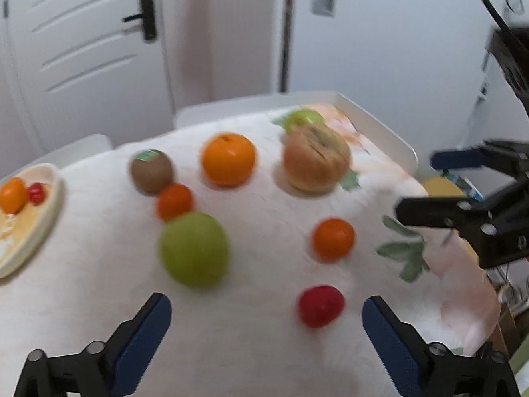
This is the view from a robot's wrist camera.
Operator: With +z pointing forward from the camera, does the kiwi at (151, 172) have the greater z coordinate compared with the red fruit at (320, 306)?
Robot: yes
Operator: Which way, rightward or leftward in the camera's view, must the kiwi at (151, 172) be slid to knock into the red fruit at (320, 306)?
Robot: rightward
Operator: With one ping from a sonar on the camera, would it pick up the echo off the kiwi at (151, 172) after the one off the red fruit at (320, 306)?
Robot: yes
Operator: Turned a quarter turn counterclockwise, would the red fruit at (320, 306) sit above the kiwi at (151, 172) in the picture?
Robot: yes
